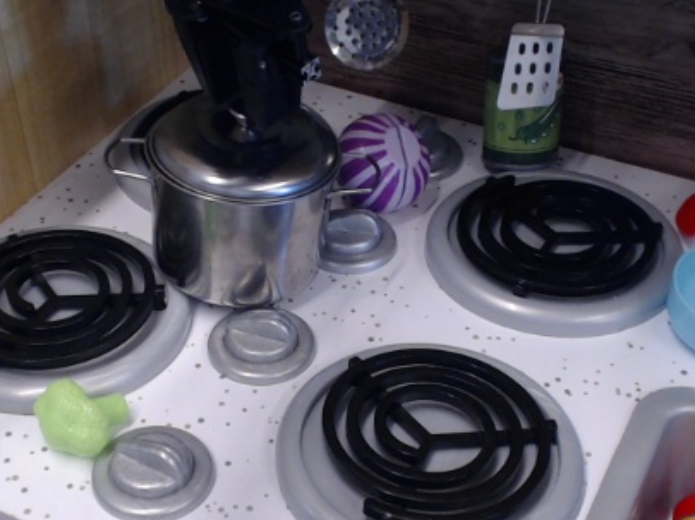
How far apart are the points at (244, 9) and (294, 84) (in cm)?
5.4
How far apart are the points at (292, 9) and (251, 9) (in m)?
0.02
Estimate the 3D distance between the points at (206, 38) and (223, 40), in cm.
1.1
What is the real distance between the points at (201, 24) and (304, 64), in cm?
6.8
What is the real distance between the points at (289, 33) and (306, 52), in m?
0.01
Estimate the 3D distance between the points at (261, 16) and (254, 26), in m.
0.01
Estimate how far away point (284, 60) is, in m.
0.44
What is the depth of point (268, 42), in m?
0.44
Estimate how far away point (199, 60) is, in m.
0.49
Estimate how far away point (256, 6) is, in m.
0.43
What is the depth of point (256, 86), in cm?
45.6
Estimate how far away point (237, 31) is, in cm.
45.7
